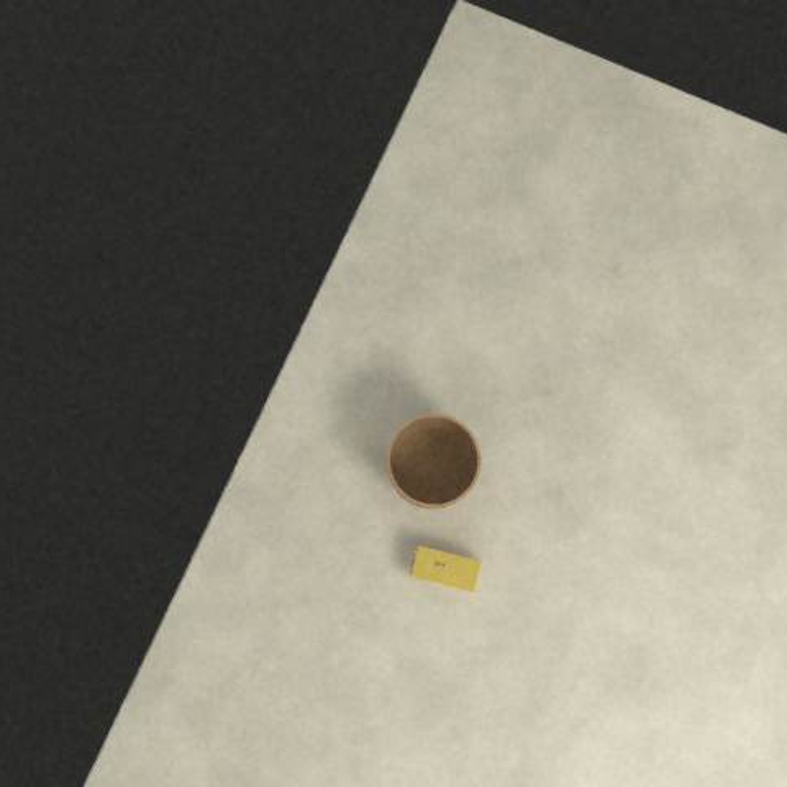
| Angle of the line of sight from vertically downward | 9° |
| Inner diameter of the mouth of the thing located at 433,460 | 2.6in |
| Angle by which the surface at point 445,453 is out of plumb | 90° |
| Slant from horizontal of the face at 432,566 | 0° |
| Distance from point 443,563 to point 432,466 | 3.2in |
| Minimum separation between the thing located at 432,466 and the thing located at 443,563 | 1.1in |
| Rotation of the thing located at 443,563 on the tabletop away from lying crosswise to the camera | 14° |
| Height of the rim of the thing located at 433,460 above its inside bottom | 2.2in |
